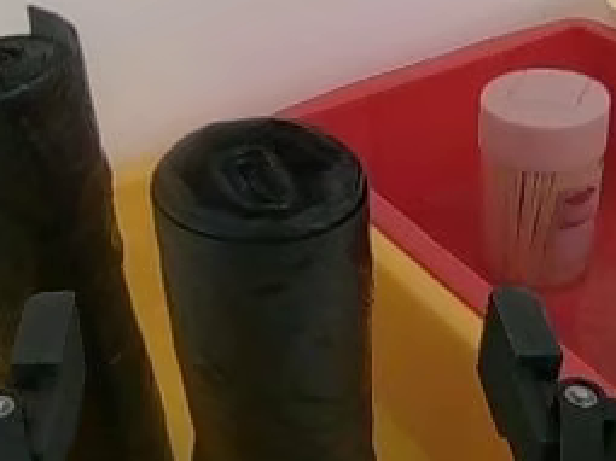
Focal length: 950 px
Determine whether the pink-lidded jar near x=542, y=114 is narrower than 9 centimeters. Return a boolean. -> true
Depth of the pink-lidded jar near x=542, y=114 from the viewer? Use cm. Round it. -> 38 centimeters
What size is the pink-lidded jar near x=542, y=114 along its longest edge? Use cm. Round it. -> 9 centimeters
